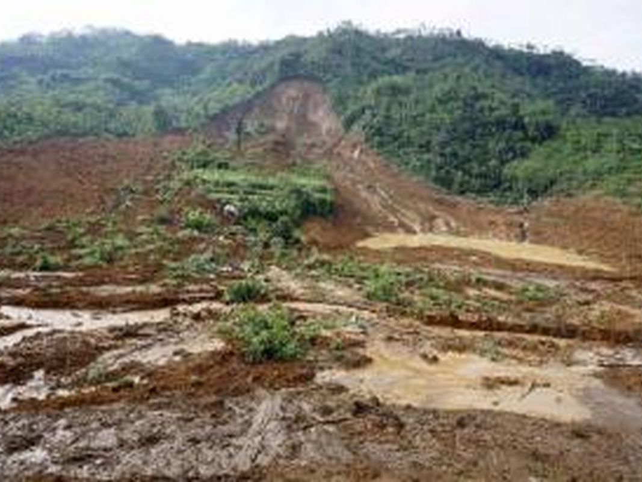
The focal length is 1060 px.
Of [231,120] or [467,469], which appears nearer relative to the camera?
[467,469]

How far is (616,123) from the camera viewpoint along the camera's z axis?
71.0 metres

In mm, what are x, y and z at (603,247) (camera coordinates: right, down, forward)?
(11178, 250, 41903)

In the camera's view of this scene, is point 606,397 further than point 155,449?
Yes

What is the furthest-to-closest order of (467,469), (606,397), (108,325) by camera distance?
1. (108,325)
2. (606,397)
3. (467,469)

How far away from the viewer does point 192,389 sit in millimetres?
19530

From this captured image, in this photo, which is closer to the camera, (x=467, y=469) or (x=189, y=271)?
(x=467, y=469)

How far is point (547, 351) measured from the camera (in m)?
24.7

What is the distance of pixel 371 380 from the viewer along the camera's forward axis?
21.1 metres

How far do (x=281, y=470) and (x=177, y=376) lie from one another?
16.5ft

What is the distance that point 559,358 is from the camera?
24140mm

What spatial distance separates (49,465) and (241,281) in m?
13.1

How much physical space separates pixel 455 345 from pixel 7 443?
11.1 meters

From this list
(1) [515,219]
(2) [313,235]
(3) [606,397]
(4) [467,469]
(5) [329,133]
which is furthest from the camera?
(5) [329,133]

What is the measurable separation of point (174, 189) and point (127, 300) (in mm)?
17231

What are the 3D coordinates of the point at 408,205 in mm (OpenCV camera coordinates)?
(4037, -1618, 48664)

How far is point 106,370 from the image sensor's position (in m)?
20.9

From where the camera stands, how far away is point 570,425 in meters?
19.0

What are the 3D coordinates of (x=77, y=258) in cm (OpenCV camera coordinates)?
(-743, 54, 3245)

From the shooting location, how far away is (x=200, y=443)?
16.9 m

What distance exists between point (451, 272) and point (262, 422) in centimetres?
1695

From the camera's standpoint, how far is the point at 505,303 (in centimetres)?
3013

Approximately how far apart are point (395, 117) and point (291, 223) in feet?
102
